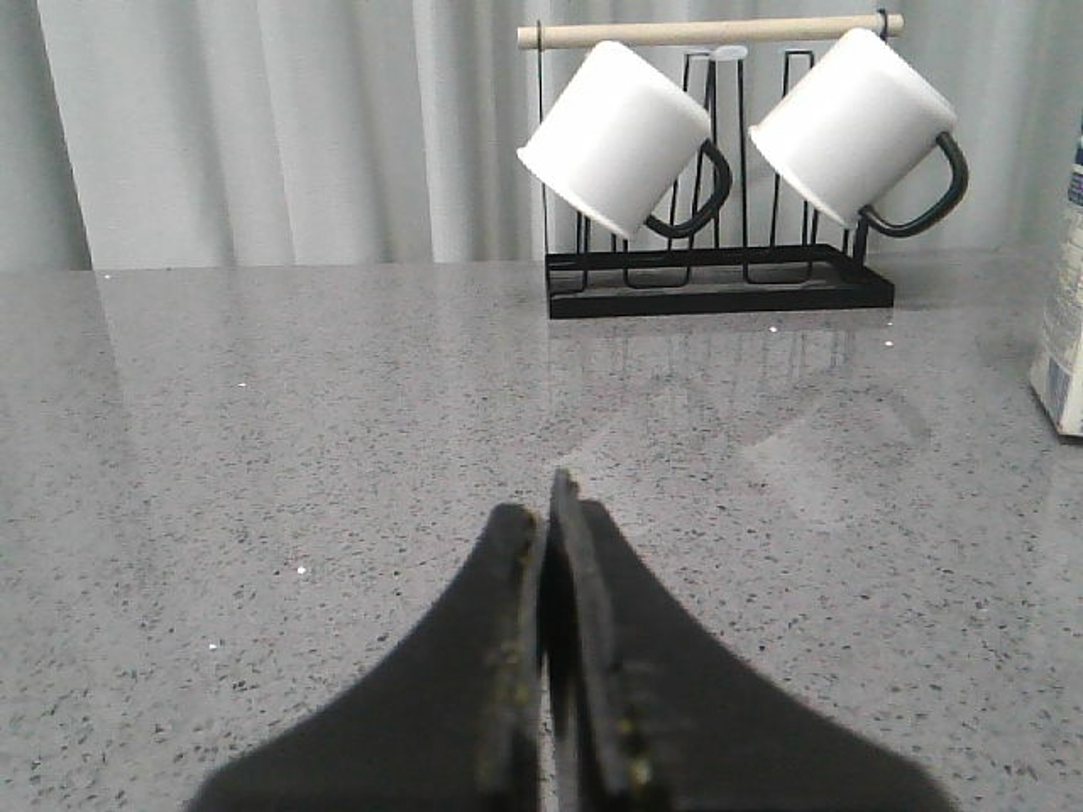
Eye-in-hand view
Input: Wider than 71 mm? I mean the cup at pixel (858,122).
Output: Yes.
